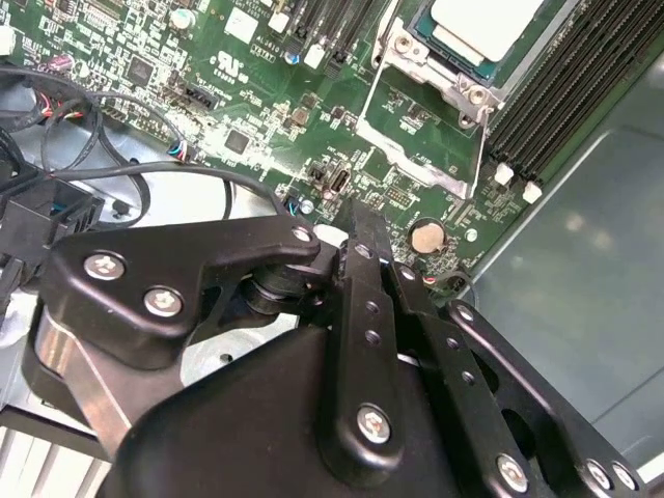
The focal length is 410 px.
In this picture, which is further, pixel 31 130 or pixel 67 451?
pixel 67 451

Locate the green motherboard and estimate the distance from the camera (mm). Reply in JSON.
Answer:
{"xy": [259, 94], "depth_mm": 215}

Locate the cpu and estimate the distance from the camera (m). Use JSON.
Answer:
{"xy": [486, 23], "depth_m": 0.192}

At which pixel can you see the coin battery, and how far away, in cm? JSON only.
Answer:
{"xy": [427, 238], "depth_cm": 24.6}

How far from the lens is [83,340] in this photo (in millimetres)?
69

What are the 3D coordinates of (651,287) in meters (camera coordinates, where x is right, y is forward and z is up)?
(0.200, 0.254, -0.026)

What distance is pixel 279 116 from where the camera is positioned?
220 mm

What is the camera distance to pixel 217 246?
94mm

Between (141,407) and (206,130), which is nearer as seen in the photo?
(141,407)

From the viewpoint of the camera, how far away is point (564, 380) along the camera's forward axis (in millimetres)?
292

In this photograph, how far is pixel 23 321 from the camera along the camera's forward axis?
7.16 inches

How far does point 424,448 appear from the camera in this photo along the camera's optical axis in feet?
0.240

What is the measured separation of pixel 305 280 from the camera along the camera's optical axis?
0.115 meters

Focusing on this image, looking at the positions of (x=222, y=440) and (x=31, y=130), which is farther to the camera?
(x=31, y=130)

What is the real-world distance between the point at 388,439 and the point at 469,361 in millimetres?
39

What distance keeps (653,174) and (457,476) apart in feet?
0.580

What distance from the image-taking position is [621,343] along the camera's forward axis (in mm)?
275

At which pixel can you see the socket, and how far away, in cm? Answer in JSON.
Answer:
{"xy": [408, 53], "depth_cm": 20.1}

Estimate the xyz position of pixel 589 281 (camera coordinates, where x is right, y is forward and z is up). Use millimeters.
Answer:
(158, 249, -22)

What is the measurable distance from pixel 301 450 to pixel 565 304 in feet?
0.820
